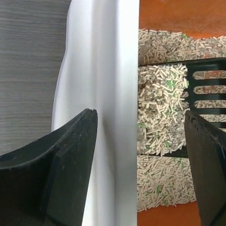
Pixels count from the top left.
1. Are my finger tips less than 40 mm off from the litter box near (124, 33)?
No.
